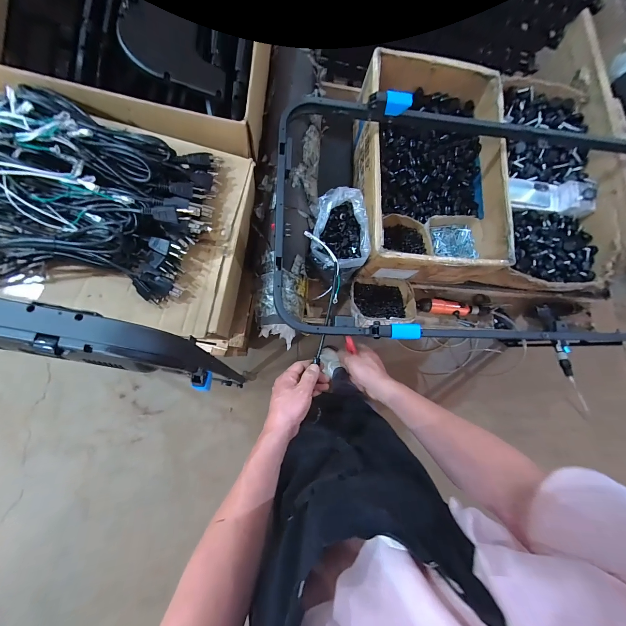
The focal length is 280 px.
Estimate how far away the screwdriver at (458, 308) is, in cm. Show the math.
Opposite edges: (416, 302), (488, 314)
Actual size across the line of sight ≈ 21.6 cm
Apparent size = √((488 − 416)² + (314 − 302)²) = 73 px
Depth = focal length × actual size ÷ apparent size = 280 × 21.6 ÷ 73 = 82.8 cm
